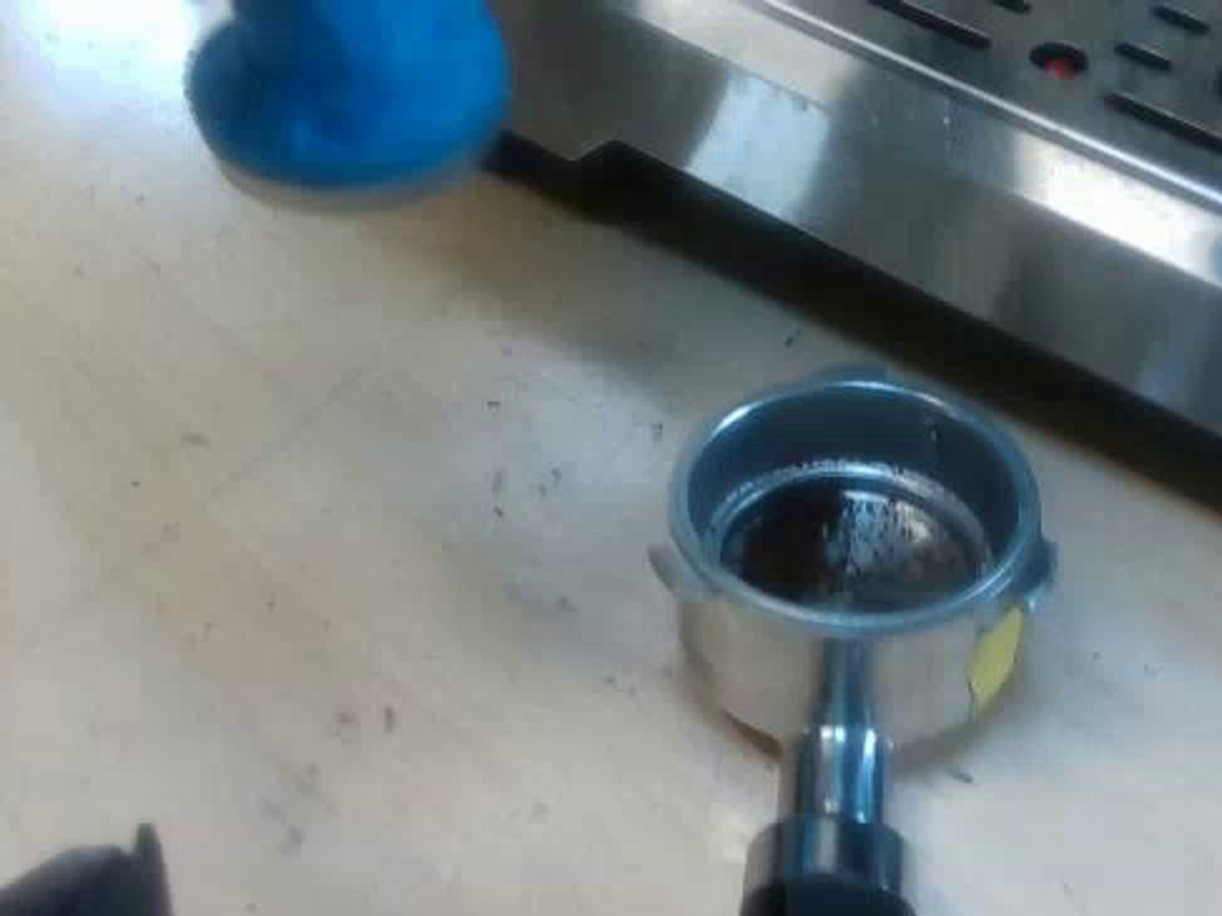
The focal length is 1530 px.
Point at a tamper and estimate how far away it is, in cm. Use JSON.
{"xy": [342, 89], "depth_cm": 23.0}
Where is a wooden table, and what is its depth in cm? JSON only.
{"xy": [370, 628], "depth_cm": 27.0}
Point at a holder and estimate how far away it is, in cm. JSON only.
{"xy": [856, 565], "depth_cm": 25.8}
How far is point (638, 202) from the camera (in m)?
0.343
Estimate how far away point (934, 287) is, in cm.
29.0
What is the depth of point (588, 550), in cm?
28.2
